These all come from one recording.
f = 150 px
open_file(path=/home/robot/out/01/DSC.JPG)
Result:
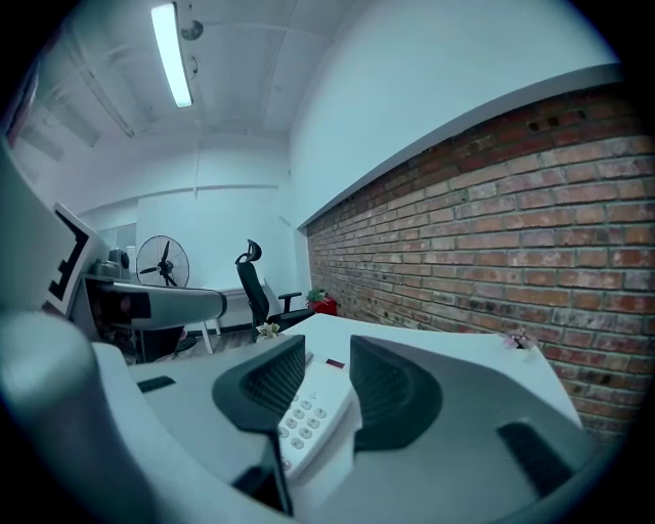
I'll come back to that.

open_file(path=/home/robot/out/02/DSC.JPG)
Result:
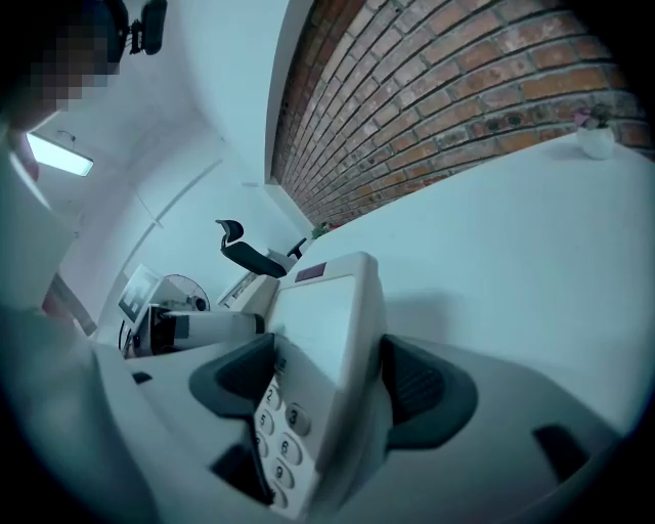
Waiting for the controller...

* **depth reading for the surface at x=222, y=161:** 1.61 m
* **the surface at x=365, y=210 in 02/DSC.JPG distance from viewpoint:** 0.93 m
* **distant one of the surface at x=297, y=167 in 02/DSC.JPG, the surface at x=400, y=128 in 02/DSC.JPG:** The surface at x=297, y=167 in 02/DSC.JPG
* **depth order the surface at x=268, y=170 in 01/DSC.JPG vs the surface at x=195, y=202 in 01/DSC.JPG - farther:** The surface at x=268, y=170 in 01/DSC.JPG
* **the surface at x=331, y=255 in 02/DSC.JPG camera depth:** 0.35 m
